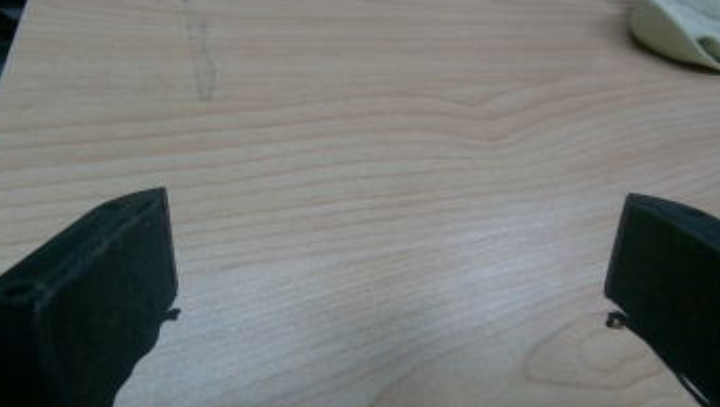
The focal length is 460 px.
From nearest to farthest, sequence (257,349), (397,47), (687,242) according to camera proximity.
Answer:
(687,242) < (257,349) < (397,47)

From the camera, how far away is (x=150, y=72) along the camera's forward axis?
20.2 centimetres

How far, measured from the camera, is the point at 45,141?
164 millimetres

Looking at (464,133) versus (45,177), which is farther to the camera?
(464,133)

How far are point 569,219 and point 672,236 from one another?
4.00 inches

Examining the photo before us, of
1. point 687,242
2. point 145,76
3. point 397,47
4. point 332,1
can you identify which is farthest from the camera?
point 332,1

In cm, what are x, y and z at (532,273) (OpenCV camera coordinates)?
(5.8, 2.4, 15.6)

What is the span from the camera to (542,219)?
173mm

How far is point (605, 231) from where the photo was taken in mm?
174

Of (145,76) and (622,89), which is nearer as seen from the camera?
(145,76)

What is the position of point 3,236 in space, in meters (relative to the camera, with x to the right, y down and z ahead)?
(-0.110, 0.010, 0.136)

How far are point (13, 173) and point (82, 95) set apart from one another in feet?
0.154

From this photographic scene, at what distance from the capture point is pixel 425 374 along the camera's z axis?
12.7 cm

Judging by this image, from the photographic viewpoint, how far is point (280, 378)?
12.0 cm

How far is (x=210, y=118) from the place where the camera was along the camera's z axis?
7.33 inches

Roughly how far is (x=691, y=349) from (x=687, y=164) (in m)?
0.171

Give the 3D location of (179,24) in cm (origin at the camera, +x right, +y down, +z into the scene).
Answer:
(-9.4, -9.4, 23.2)

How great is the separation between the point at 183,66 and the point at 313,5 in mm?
96

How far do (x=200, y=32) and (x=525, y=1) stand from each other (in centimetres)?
22.0

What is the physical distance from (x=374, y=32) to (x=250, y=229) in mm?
154

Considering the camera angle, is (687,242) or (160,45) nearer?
(687,242)

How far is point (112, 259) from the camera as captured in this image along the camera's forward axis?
0.067 metres

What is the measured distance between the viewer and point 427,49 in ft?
0.817
